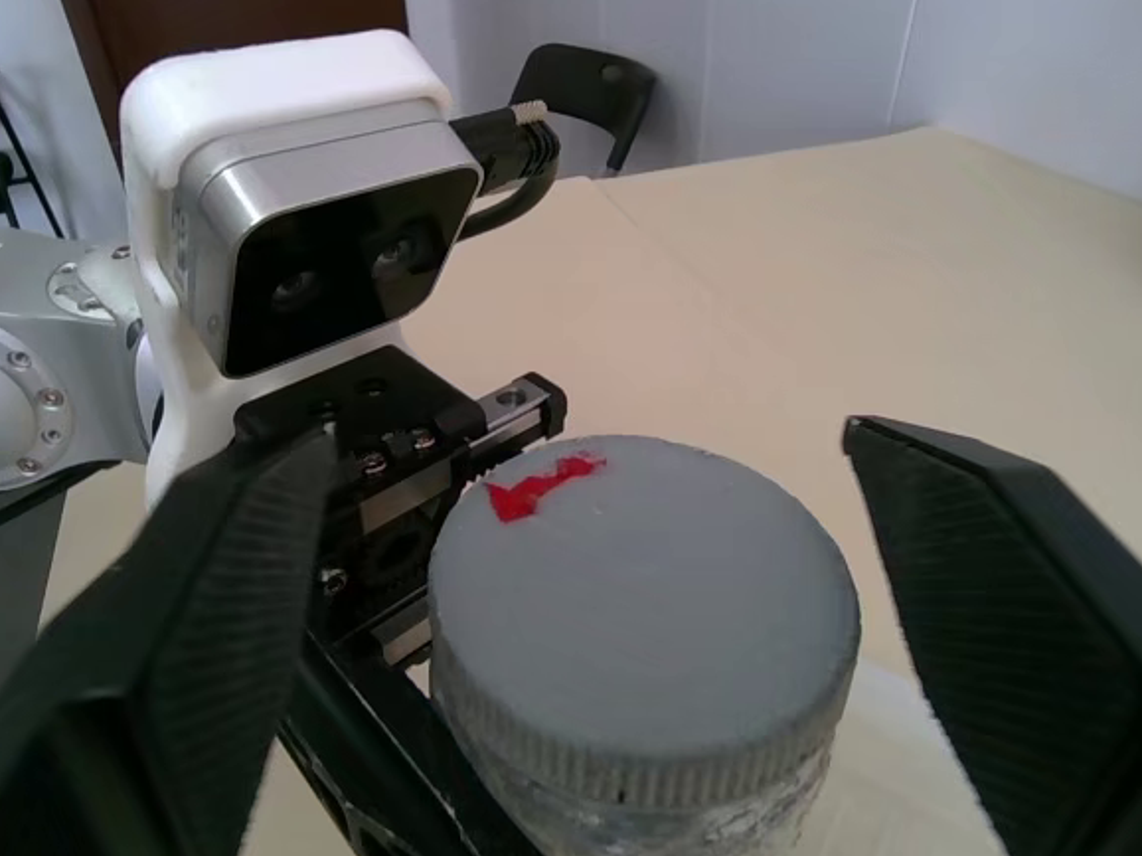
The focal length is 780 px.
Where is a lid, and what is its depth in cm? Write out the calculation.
Pixel: (641, 596)
Edges: (433, 622), (856, 622)
Span in pixels = 856 - 433 = 423 px
Real span ≈ 4.3 cm
Depth = focal length × real span / span in pixels = 780 × 4.3 / 423 = 7.9 cm
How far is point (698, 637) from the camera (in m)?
0.076
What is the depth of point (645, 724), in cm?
6.8
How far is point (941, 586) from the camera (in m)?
0.079
